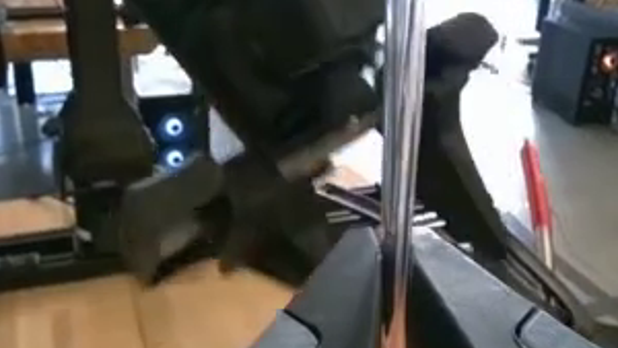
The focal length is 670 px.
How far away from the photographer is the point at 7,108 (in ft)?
10.201

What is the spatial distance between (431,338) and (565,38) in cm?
372.7

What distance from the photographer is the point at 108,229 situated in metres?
0.669

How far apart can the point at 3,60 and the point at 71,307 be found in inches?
41.88

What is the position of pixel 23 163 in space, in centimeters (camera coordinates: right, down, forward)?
(-109.7, -4.3, 263.2)

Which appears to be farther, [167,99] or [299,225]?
[167,99]

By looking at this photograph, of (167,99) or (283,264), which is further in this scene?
(167,99)

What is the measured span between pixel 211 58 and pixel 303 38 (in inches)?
1.82

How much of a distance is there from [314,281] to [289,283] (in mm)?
182

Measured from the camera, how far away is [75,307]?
624 mm

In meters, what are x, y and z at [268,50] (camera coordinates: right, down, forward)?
(-0.015, -0.048, 0.258)

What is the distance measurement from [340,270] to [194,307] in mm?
563

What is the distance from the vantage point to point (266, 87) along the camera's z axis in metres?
0.261

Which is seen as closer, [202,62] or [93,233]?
[202,62]

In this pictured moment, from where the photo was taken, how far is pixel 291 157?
25.8cm

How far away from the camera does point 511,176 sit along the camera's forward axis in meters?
2.926

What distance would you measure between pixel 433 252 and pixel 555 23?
3.774 metres

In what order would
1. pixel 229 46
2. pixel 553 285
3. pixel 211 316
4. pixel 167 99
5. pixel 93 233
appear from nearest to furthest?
1. pixel 229 46
2. pixel 553 285
3. pixel 211 316
4. pixel 93 233
5. pixel 167 99

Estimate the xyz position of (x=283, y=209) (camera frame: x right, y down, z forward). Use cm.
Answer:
(-0.9, 1.2, 23.9)

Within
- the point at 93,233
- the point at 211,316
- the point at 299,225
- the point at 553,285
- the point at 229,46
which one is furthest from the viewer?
the point at 93,233

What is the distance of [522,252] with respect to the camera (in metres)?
0.534

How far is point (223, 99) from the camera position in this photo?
0.881ft

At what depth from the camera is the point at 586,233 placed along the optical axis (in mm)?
2477
